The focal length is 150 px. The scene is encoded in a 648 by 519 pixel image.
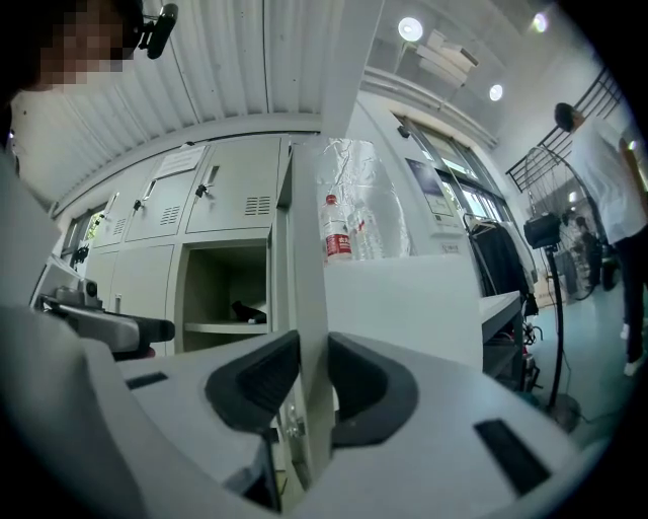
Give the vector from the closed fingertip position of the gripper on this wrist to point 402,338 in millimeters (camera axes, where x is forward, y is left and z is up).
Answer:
(166, -186, -113)

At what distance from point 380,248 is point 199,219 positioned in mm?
512

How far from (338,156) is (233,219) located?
20.44 inches

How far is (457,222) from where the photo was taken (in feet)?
3.523

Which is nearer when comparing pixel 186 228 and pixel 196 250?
pixel 186 228

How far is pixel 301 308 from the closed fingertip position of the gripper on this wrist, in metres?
0.017

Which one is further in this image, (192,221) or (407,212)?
(407,212)

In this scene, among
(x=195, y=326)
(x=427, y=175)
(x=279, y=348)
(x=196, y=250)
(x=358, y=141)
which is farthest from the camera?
(x=427, y=175)

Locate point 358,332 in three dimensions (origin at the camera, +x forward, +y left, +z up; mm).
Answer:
(269, -81, -142)

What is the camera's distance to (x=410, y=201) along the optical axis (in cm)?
107.3

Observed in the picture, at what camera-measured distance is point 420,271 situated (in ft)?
1.049

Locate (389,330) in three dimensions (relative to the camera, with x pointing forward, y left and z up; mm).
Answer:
(275, -147, -147)

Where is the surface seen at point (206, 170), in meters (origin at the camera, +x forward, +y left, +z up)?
(0.415, 0.378, 0.300)

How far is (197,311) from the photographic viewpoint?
0.383m

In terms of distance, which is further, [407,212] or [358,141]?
[407,212]

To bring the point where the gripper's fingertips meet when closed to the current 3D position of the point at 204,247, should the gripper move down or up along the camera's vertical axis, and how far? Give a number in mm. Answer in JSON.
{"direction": "up", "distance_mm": 81}

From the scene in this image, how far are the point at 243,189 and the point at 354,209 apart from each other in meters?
0.337

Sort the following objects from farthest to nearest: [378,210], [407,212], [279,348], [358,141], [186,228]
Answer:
1. [407,212]
2. [358,141]
3. [378,210]
4. [186,228]
5. [279,348]

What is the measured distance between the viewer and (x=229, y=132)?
105.3 cm

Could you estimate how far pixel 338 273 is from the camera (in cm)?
29.5

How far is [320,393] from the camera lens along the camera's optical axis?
0.097 m

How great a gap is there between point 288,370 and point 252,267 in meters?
0.637

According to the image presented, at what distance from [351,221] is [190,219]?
46.4 centimetres

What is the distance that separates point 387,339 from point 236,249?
1.491 ft

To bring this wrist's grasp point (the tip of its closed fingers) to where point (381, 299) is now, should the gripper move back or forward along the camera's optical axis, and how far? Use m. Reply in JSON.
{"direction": "forward", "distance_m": 0.185}

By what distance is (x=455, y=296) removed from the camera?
1.026ft

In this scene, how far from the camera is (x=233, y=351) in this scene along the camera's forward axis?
0.068m
